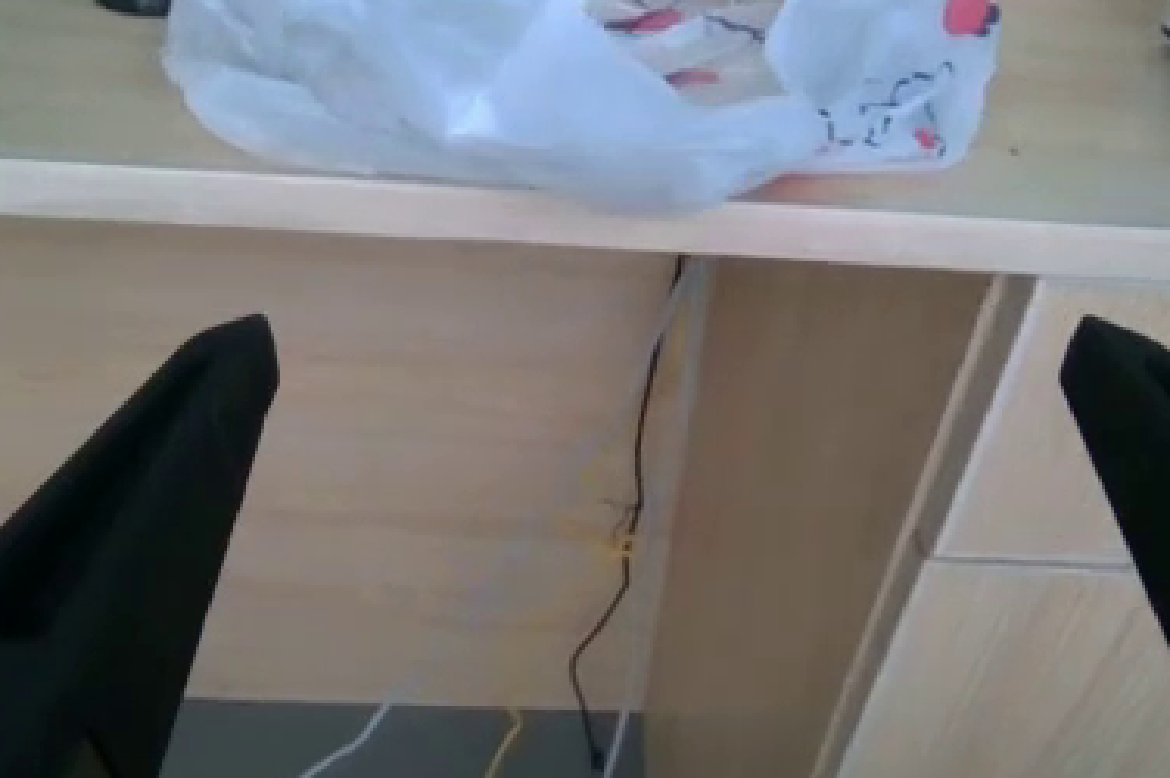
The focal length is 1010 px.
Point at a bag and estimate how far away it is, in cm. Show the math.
Location: (711, 26)
Edge pixels: (172, 9), (997, 9)
Apparent span = 997 - 172 = 825 px
Actual span: about 28.8 cm
Depth = focal length * actual span / apparent span = 1010 * 28.8 / 825 = 35.3 cm
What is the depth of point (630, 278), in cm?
78.9
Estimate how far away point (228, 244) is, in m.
0.779
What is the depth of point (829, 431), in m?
0.505
